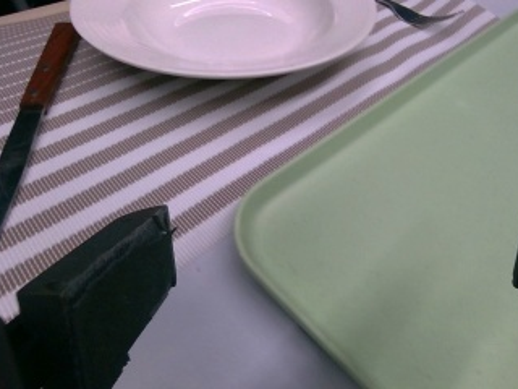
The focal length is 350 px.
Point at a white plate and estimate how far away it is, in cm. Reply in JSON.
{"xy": [190, 38], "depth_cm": 26.7}
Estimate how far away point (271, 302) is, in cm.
15.3
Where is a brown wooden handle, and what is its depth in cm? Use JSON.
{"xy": [63, 41], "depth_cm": 24.9}
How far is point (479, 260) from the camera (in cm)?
17.1
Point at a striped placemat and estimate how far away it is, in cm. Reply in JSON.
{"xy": [154, 140], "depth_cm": 20.8}
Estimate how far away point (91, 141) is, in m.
0.204
